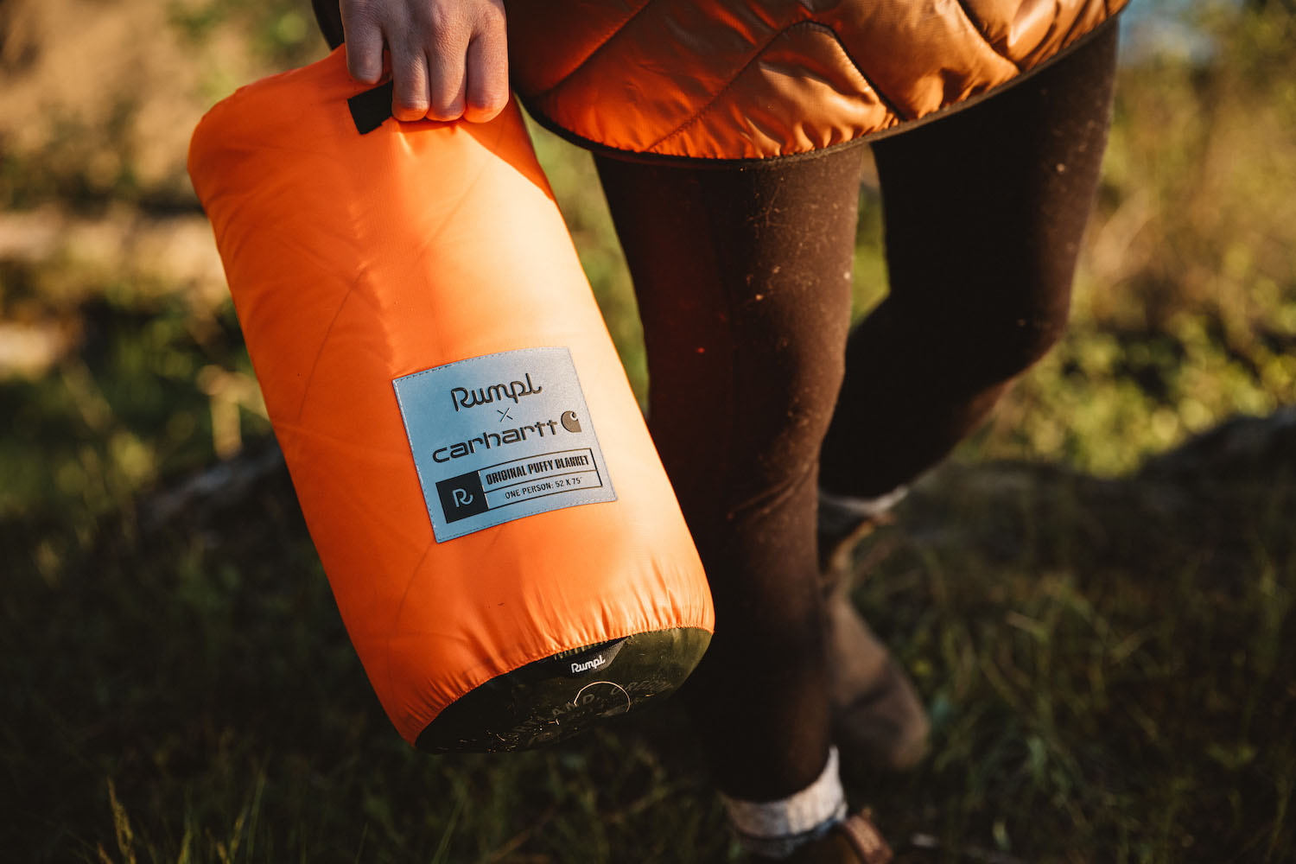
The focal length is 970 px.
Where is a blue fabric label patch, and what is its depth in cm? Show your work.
Location: (500, 441)
Edge pixels: (407, 433), (601, 451)
Size in the image = sqrt((601 - 407)**2 + (451 - 433)**2) = 195 px
Actual size ~ 10.1 cm
Depth = focal length * actual size / size in the image = 970 * 10.1 / 195 = 50.2 cm
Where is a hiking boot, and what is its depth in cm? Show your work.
Location: (860, 656)
Edge pixels: (837, 498), (884, 770)
Size in the image = sqrt((884 - 837)**2 + (770 - 498)**2) = 276 px
Actual size ~ 22.9 cm
Depth = focal length * actual size / size in the image = 970 * 22.9 / 276 = 80.5 cm
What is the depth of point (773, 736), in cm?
63.6
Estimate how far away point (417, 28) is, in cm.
49.8
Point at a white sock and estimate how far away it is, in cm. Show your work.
Location: (855, 506)
Edge pixels: (819, 513), (907, 493)
Size in the image = sqrt((907 - 819)**2 + (513 - 493)**2) = 90 px
Actual size ~ 7.0 cm
Depth = focal length * actual size / size in the image = 970 * 7.0 / 90 = 75.4 cm
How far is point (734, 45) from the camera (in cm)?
48.0
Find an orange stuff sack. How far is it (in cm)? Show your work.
Location: (448, 412)
Edge pixels: (293, 75), (588, 723)
Size in the image = sqrt((588 - 293)**2 + (723 - 75)**2) = 712 px
Actual size ~ 37.6 cm
Depth = focal length * actual size / size in the image = 970 * 37.6 / 712 = 51.2 cm
